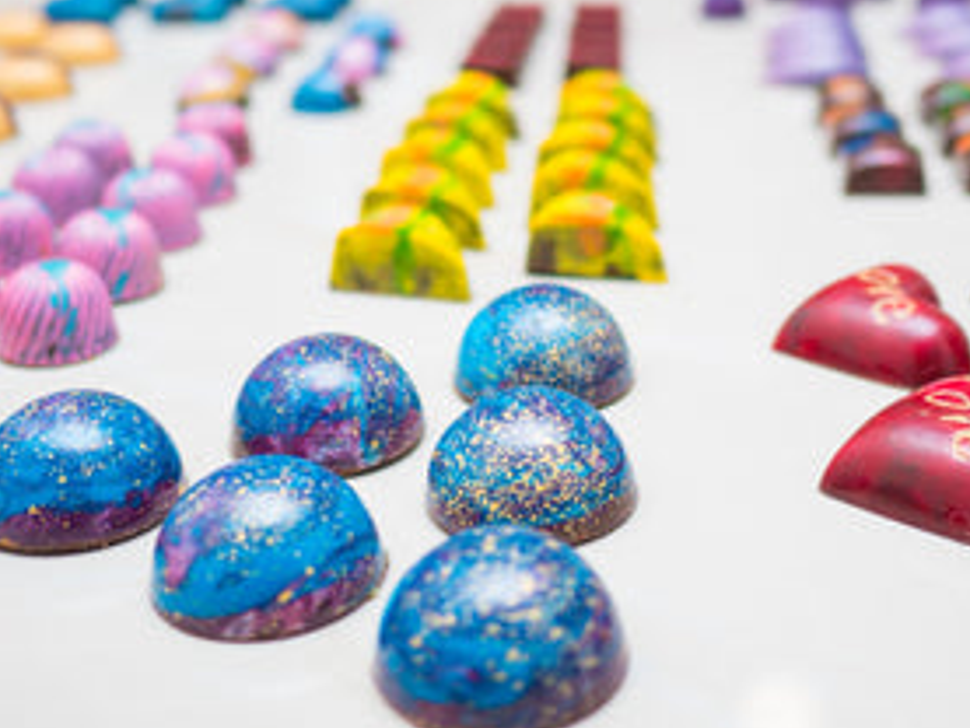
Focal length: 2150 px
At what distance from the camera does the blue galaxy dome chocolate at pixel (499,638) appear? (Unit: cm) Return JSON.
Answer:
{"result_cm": 27.8}
